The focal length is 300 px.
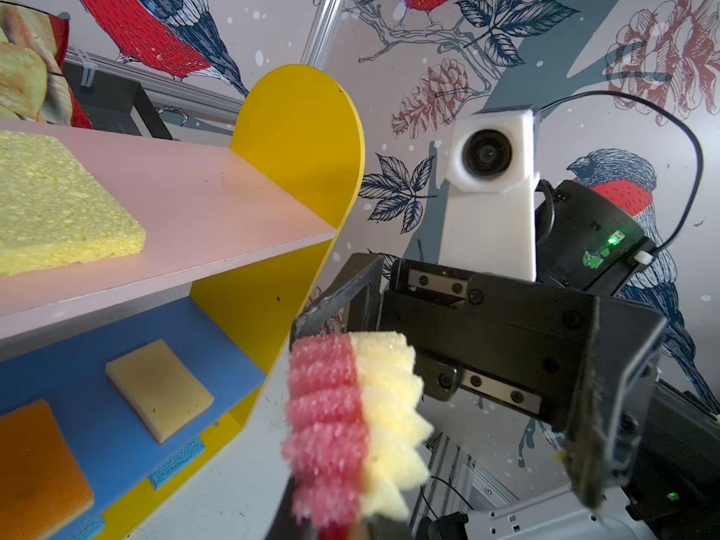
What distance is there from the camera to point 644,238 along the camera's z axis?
207 millimetres

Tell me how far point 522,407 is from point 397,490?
4.67 inches

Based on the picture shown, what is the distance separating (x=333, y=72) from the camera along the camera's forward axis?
715 millimetres

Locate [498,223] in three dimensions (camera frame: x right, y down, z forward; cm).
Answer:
(6.9, -2.2, 15.9)

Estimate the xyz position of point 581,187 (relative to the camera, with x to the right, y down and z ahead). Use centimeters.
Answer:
(14.1, -5.0, 20.7)

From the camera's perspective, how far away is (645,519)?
0.340 metres

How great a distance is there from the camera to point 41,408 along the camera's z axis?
285 mm

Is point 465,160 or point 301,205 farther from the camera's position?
point 301,205

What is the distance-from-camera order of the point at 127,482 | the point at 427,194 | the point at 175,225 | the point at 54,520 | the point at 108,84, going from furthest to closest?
the point at 427,194
the point at 108,84
the point at 127,482
the point at 54,520
the point at 175,225

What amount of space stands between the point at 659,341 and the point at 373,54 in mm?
722

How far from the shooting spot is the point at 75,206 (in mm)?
158

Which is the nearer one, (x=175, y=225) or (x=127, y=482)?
(x=175, y=225)

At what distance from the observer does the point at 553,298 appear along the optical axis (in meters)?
0.144

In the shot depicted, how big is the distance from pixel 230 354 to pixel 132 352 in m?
0.135

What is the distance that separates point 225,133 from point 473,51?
0.535m

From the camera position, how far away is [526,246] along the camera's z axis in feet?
0.510

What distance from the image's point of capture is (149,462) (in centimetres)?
31.5
